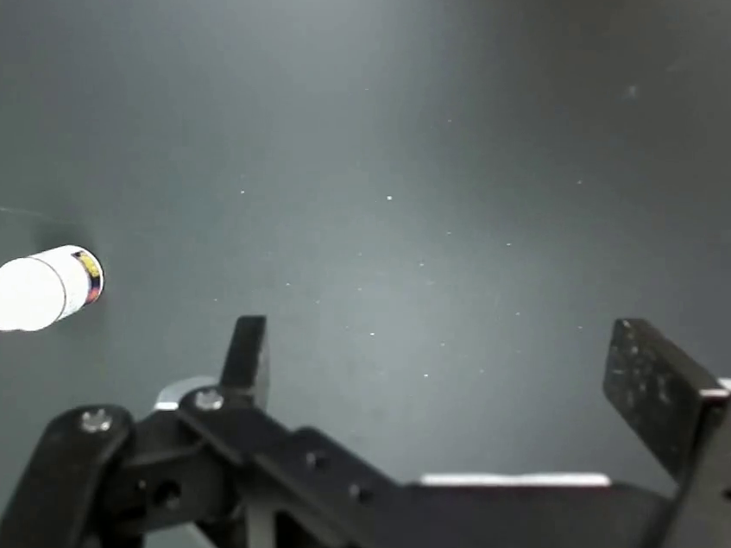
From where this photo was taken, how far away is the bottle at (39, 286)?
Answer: I'd estimate 467 mm.
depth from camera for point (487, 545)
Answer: The camera is 76 mm from point (487, 545).
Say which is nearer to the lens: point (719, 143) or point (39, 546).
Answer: Point (39, 546) is closer.
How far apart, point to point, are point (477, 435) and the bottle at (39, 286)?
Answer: About 377 mm apart.
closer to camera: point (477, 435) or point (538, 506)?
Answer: Looks like point (538, 506).
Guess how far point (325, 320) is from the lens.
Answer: 540 mm from the camera.
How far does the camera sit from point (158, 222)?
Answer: Close to 531 mm.
